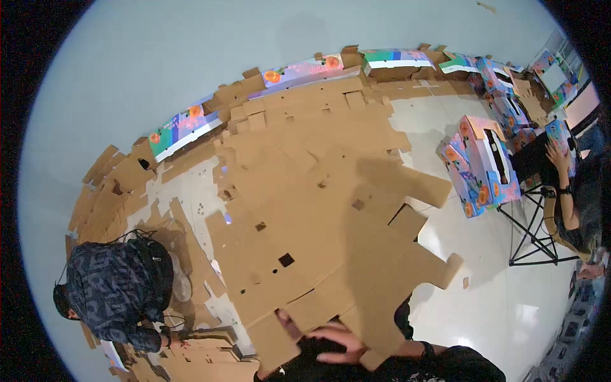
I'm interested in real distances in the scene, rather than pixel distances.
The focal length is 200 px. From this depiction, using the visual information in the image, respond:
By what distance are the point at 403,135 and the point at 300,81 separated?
586mm

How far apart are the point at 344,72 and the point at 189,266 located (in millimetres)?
1296

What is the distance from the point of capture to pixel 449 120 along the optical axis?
0.98 meters

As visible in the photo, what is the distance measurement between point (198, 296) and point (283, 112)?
1004mm

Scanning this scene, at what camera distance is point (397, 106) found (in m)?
0.91

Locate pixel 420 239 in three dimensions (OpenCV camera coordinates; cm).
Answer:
(47.7, 17.1, 79.3)

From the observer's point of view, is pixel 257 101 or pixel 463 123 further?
pixel 257 101

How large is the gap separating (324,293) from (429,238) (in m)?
0.64

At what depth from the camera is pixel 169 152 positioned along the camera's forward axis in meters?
0.83

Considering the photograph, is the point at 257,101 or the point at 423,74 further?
the point at 423,74

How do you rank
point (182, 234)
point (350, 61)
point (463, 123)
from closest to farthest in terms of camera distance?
point (463, 123)
point (350, 61)
point (182, 234)

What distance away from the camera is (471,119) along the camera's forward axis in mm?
597

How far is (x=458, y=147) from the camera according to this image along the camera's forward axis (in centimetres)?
67.9

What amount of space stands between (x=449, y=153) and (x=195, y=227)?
4.283 feet

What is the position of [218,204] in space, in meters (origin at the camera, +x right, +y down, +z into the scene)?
(-0.469, 0.010, 0.860)

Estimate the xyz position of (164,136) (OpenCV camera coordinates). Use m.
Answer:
(-0.830, -0.359, 0.785)

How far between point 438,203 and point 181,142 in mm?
1136

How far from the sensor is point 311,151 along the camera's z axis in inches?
30.59

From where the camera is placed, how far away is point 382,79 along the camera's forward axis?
0.93 meters

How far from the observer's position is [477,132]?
572 millimetres

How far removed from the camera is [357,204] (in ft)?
1.82

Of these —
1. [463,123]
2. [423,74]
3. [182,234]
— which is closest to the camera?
[463,123]
